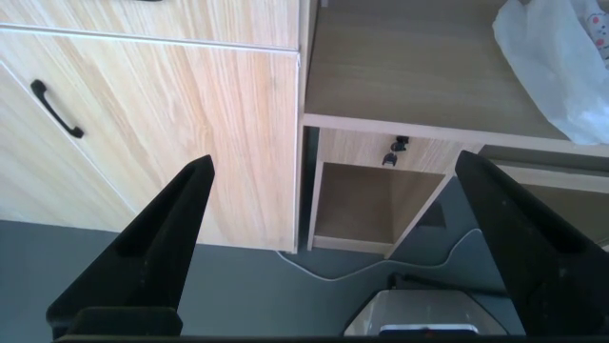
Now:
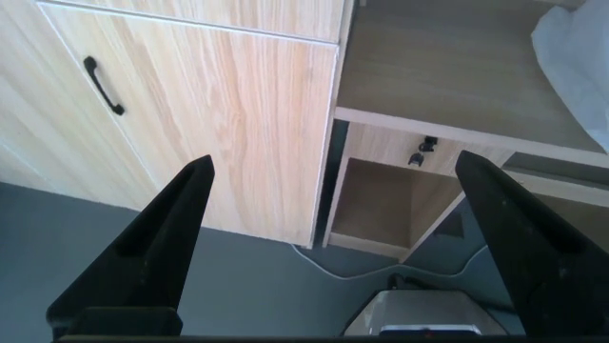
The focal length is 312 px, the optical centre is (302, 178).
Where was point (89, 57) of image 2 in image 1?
[37, 80]
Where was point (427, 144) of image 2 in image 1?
[399, 143]
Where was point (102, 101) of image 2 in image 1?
[58, 125]
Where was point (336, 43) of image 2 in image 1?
[296, 50]
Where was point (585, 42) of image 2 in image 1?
[541, 32]
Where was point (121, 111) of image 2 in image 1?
[80, 134]
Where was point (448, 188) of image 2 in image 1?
[425, 183]
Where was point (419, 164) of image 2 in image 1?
[393, 163]
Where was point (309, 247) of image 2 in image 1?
[294, 252]
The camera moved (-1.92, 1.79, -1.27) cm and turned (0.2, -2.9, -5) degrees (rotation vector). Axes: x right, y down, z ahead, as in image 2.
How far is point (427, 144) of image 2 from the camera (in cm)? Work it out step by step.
Same point in image 1: (399, 143)
Lens distortion: small
Without the rotation = (399, 143) rotated by (-0.2, 2.9, 5) degrees = (419, 153)
Parallax in y = 153 - 144 = 9 px, too small to triangulate
Depth ≈ 54.8 cm
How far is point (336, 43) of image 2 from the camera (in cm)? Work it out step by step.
Same point in image 1: (296, 50)
Lens distortion: small
Without the rotation = (296, 50) rotated by (-0.2, 2.9, 5) degrees = (323, 52)
Parallax in x = 323 - 336 = -13 px
Pixels from centre = 323 - 302 = 21 px
Depth = (focal length * move right - pixels from centre * move ahead) / parallax = (312 * (-1.92) - 21 * (-1.27)) / (-13) = (-599.04 - (-26.67)) / (-13) = -572.37 / (-13) = 44.0 cm
